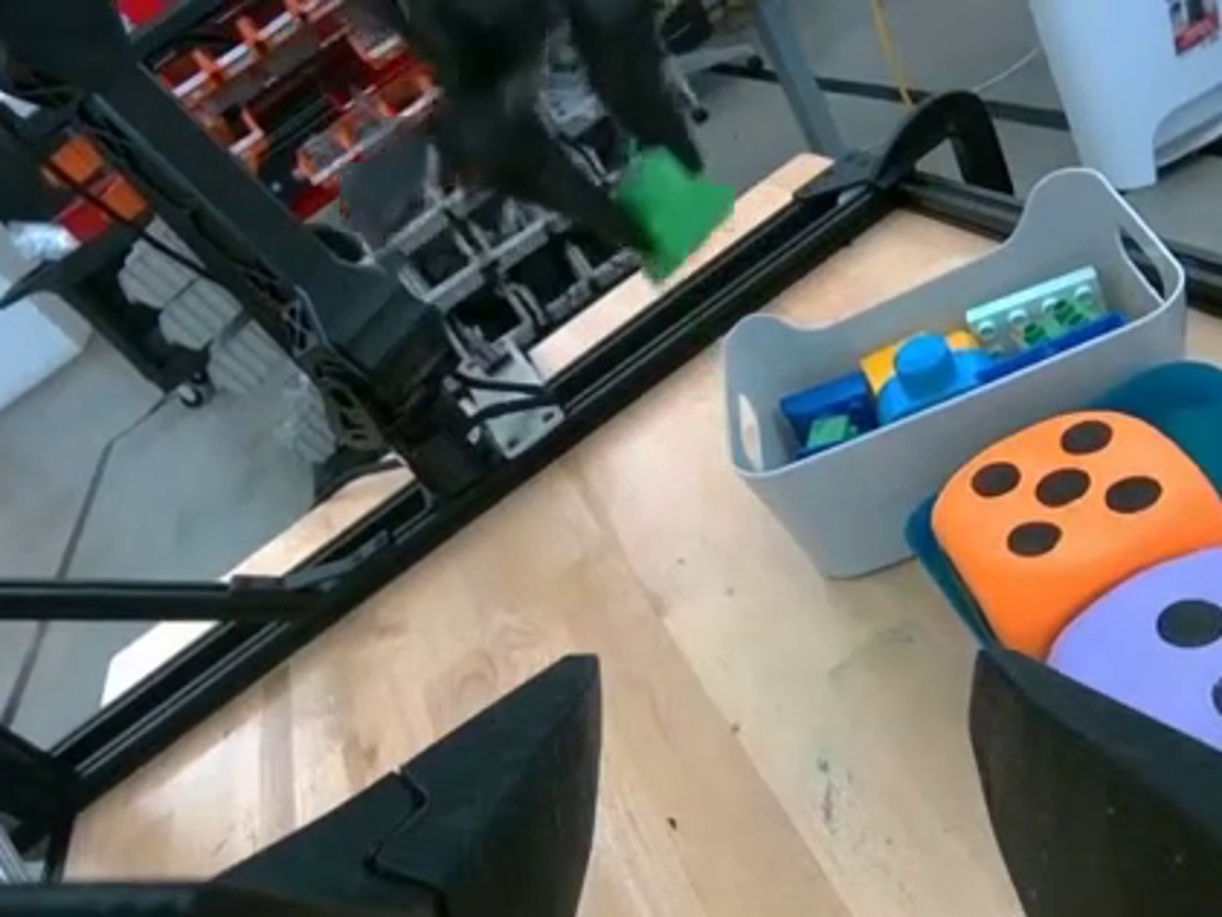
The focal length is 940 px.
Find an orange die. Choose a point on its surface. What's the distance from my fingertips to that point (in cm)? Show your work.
Where the fingertips would meet: pixel (782, 687), depth ≈ 10.9 cm
Orange die: pixel (1084, 503), depth ≈ 29.9 cm
Forward = object depth - fingertip depth = 29.9 - 10.9 = 19.0 cm
Right of the fingertips ≈ 11.5 cm
Down from the fingertips ≈ -2.6 cm
Straight-line distance = √(forward² + right² + down²) = √(19.0² + 11.5² + (-2.6)²) = 22.4 cm
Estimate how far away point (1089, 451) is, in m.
0.313
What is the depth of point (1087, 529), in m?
0.291
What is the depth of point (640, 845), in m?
0.396
